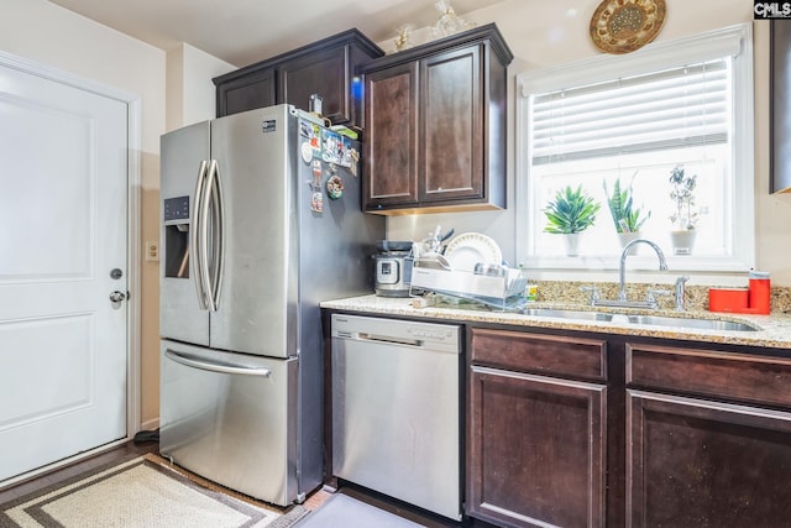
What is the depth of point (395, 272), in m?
2.10
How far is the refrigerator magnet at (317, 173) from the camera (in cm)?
188.5
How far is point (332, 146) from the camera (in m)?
2.00
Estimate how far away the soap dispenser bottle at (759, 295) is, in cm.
159.0
